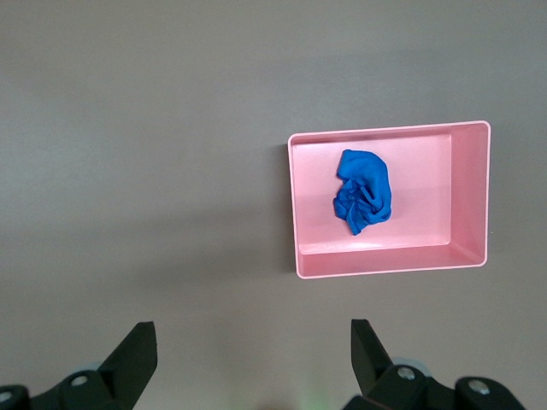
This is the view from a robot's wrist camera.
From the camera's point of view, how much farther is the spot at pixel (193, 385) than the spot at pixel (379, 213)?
Around 11.4 centimeters deeper.
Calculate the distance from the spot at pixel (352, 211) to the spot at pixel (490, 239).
My estimate is 28.3 centimeters.
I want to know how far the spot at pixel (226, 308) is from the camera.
About 67.1 centimeters.
